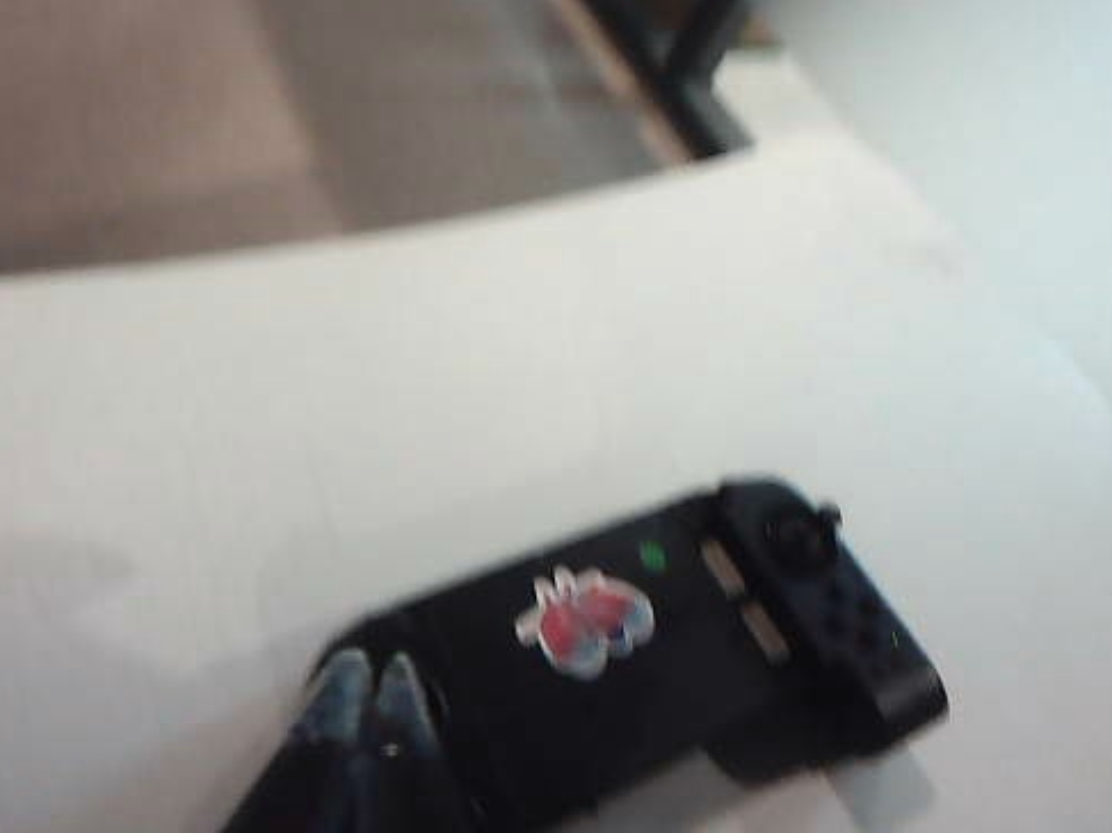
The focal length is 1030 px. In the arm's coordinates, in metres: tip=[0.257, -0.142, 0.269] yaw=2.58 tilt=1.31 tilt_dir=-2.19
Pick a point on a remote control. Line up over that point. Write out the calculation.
Remote control: at (658, 640)
Where the gripper would land: below the image
Error right in the image: about 0.133 m
Error up in the image: about 0.134 m
Image right, in the arm's axes = (cos(yaw), sin(yaw)) = (cos(2.58), sin(2.58)) = (-0.846, 0.533)
Image up, in the arm's axes = (-sin(yaw), cos(yaw)) = (-0.533, -0.846)
Move = error right * image right + error up * image up = 0.133 * (-0.846, 0.533) + 0.134 * (-0.533, -0.846) = (-0.184, -0.042) m
New position = tip + move = (0.257, -0.142) + (-0.184, -0.042) = (0.073, -0.184) m
Length of the move = sqrt((-0.184)^2 + (-0.042)^2) = 0.189 m
Already lined up (within 0.02 m)? 0.189 >= 0.02, so no
